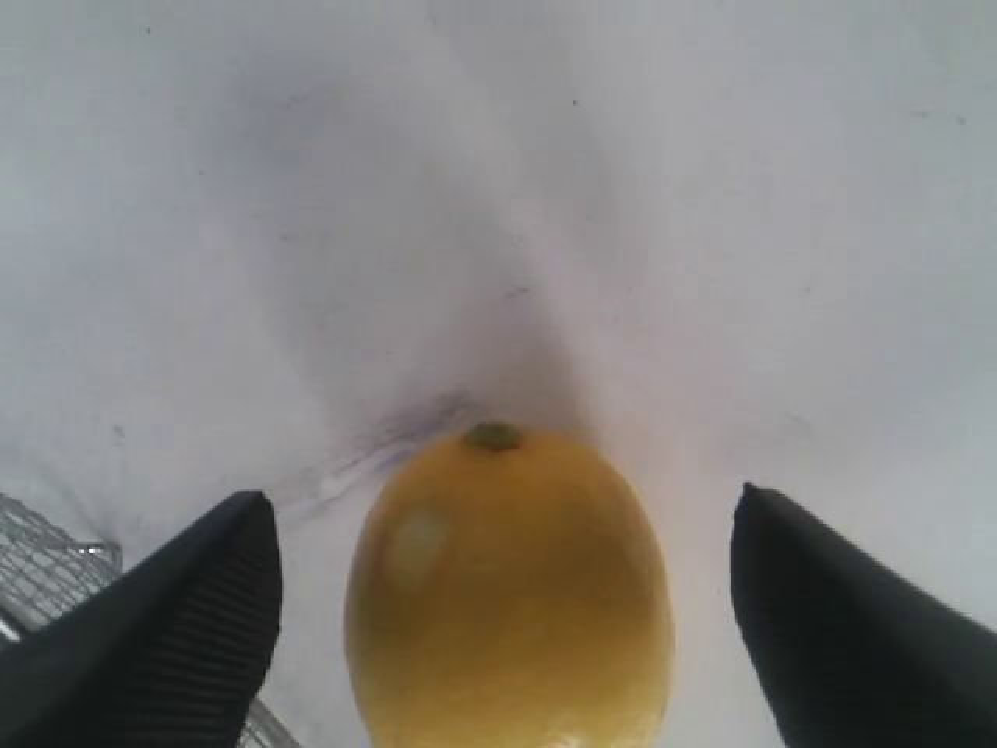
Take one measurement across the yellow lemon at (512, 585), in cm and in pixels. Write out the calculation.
Physical size ≈ 5.1 cm
Edge pixels: (349, 585), (667, 585)
Apparent size = 667 - 349 = 318 px
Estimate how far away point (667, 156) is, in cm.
13.9
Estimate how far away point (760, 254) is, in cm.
13.7
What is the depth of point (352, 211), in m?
0.160
